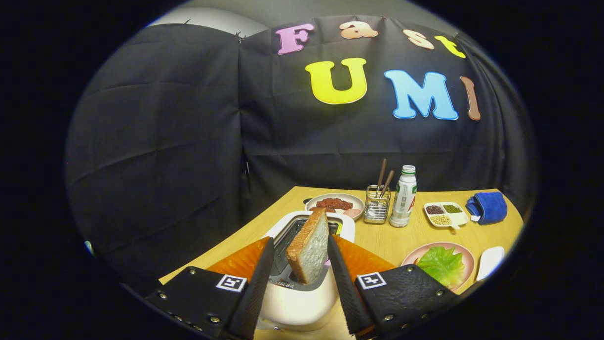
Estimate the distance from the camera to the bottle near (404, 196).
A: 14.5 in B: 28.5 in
A
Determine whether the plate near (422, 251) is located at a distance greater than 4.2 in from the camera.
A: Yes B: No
A
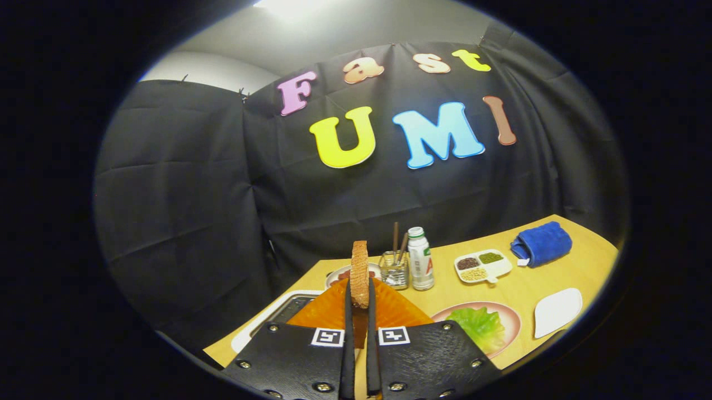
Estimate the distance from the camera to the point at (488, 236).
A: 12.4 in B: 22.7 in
B
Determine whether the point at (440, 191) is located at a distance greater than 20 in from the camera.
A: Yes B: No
A
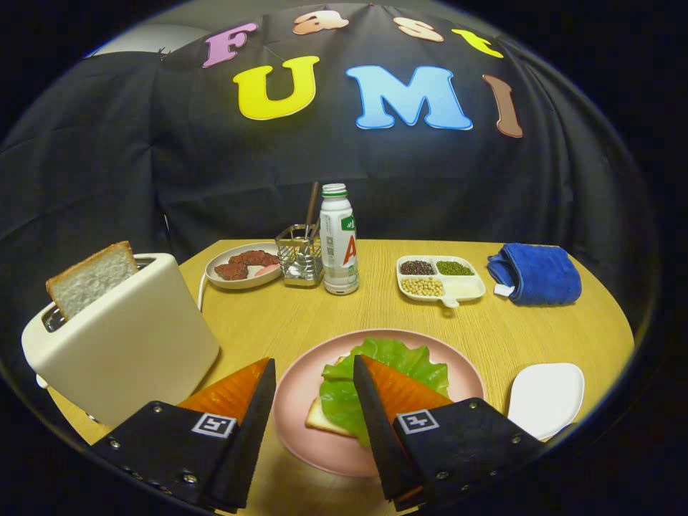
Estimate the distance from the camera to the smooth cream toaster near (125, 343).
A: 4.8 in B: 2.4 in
A
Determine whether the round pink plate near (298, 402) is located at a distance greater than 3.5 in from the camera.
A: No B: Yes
B
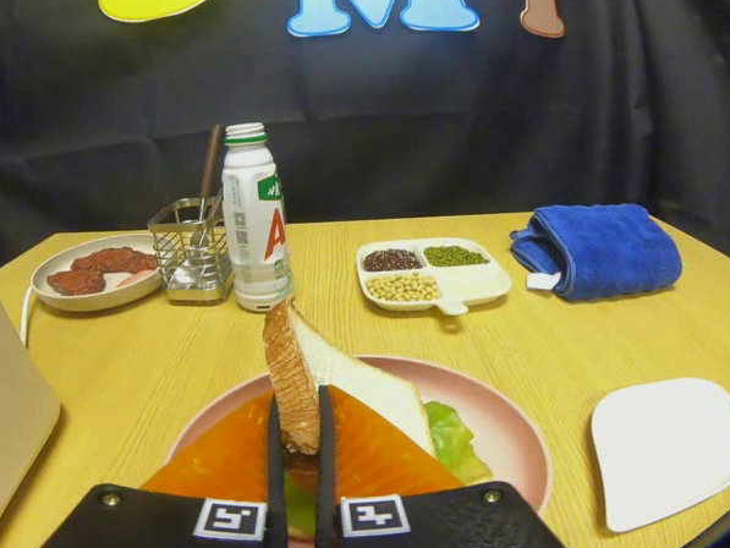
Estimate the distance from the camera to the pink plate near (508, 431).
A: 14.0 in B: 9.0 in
B
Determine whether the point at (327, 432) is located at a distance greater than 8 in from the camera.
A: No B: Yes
A
